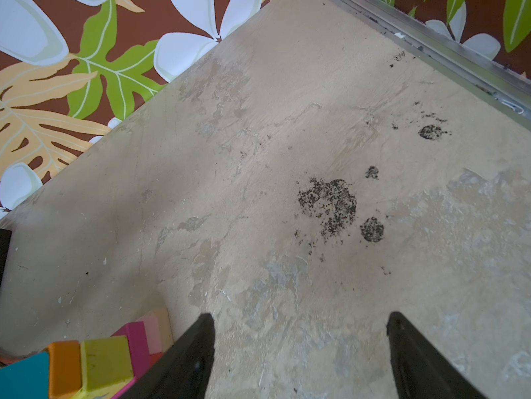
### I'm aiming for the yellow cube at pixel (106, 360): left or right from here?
Left

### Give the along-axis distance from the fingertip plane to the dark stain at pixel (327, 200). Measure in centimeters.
About 11.9 cm

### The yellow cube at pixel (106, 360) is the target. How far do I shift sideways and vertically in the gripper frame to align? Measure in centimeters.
Left 12.5 cm; down 6.8 cm

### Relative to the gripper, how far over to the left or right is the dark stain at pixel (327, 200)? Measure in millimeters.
Right 28 mm

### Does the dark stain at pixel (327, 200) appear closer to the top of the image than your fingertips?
Yes

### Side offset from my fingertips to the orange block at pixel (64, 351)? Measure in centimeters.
Left 14.0 cm

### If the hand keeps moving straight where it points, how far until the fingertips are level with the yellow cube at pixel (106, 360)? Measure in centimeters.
About 2.6 cm

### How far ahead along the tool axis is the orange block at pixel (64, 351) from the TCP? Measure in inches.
About 0.8 in

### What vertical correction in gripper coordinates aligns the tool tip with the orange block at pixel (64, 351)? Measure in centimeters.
Down 5.0 cm

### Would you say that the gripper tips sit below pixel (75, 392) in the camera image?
No

